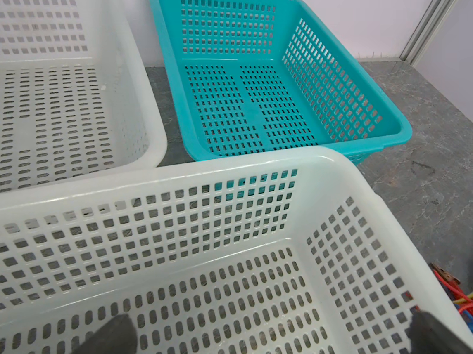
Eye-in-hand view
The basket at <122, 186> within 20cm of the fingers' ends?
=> Yes
